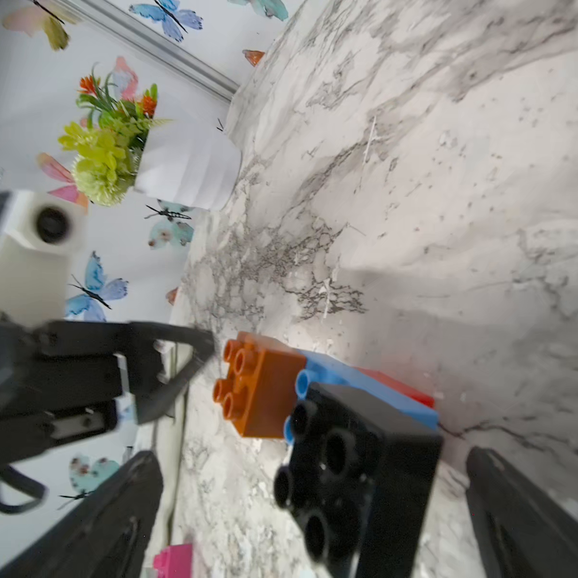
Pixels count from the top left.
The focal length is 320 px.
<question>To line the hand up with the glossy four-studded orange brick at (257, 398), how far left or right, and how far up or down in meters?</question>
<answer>0.018 m left / 0.003 m up</answer>
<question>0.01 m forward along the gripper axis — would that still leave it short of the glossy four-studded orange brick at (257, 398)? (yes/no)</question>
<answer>Yes</answer>
